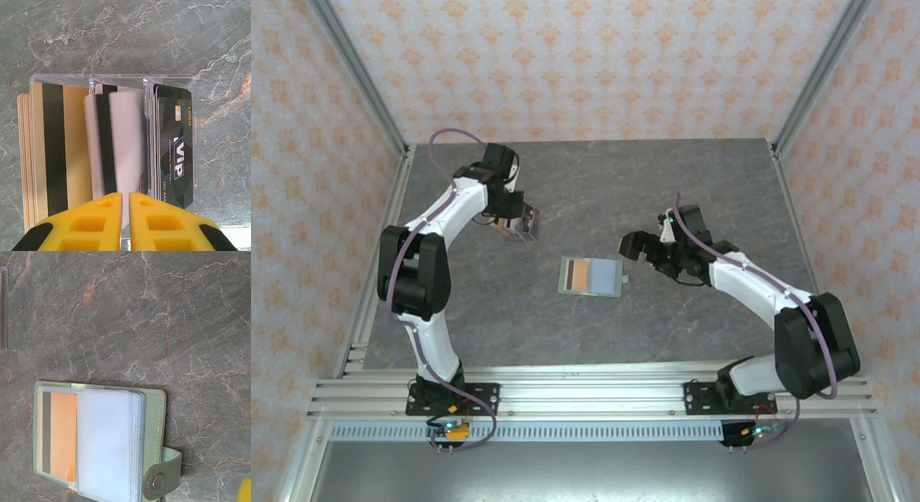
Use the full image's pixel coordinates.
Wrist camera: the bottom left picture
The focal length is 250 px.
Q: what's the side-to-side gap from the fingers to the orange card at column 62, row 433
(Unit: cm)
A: That's 4.9 cm to the left.
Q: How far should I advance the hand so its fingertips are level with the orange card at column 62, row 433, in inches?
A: Roughly 5.3 in ahead of the tips.
